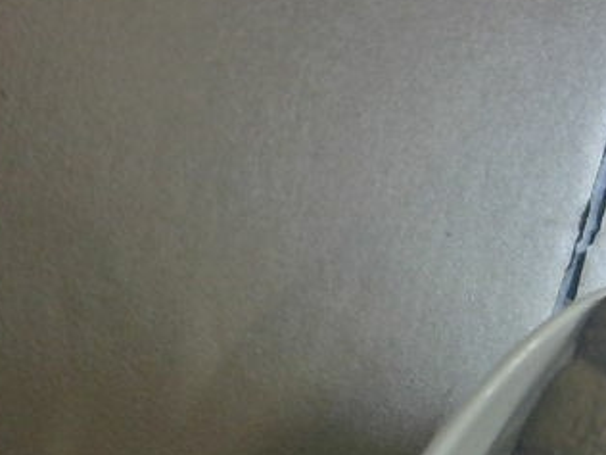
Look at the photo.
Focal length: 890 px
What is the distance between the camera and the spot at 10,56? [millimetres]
126 millimetres
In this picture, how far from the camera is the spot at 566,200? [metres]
0.225 metres
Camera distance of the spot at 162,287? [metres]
0.146 metres
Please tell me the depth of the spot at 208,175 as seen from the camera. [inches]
5.9 inches
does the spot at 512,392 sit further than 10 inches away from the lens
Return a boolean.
false
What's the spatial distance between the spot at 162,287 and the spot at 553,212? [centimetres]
11.5 centimetres
